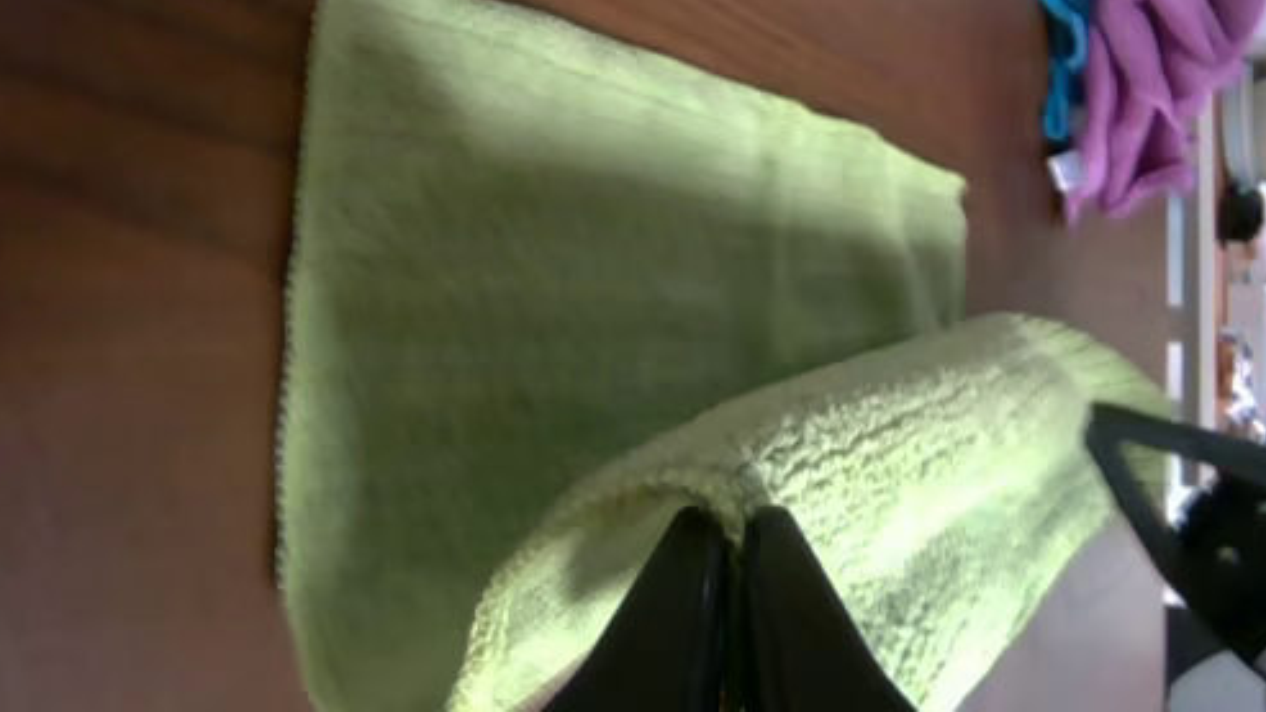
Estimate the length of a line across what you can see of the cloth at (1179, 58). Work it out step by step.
True span: about 9.7 cm
Edge pixels: (1086, 54), (1240, 62)
Span in the image = sqrt((1240 - 1086)^2 + (62 - 54)^2) = 154 px
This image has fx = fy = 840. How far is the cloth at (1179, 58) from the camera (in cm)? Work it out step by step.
Distance from the camera = focal length * true span / span in the image = 840 * 9.7 / 154 = 52.9 cm
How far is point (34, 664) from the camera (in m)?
0.118
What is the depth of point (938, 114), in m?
0.386
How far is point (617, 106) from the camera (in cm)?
21.3
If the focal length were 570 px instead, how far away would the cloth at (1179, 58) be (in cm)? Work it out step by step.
Distance from the camera = focal length * true span / span in the image = 570 * 9.7 / 154 = 35.9 cm
